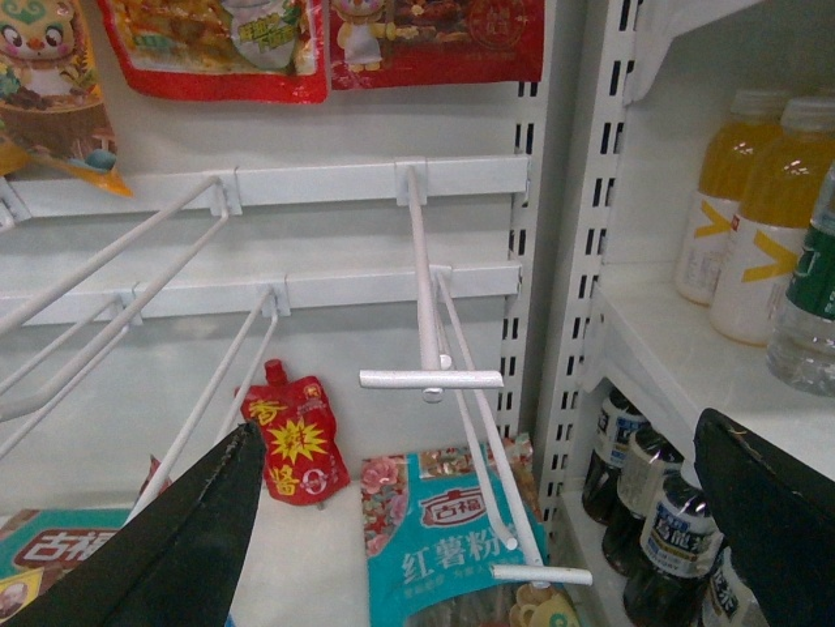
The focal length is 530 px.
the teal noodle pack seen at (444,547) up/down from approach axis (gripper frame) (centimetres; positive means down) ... 36.5
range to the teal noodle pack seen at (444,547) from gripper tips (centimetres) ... 44.1
